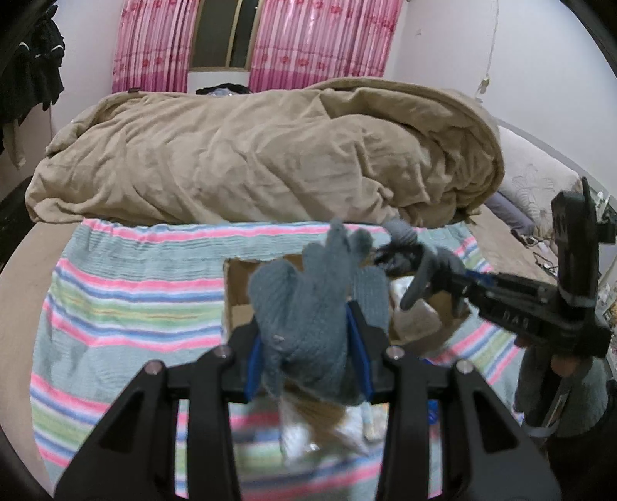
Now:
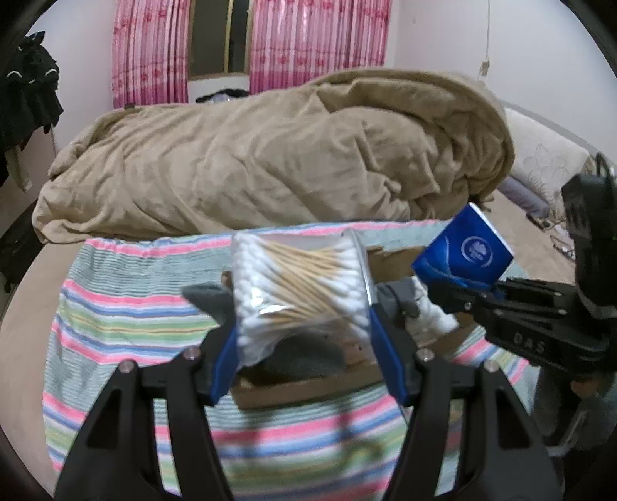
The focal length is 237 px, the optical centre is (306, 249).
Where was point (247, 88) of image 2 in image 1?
[246, 84]
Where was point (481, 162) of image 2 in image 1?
[471, 177]
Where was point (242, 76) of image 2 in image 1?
[242, 72]
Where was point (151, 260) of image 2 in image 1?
[148, 245]
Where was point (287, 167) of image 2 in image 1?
[287, 166]
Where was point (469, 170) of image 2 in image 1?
[458, 183]
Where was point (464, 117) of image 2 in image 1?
[459, 133]
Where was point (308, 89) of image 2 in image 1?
[311, 92]
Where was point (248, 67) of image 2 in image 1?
[249, 63]
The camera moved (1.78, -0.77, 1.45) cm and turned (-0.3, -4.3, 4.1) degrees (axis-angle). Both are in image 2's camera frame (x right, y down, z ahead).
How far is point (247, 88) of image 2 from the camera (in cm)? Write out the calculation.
In image 1: (246, 84)
Lens distortion: too large to triangulate
Estimated depth ≈ 212.7 cm
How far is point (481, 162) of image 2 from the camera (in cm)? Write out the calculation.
In image 1: (471, 177)
Lens distortion: too large to triangulate
Estimated depth ≈ 39.8 cm
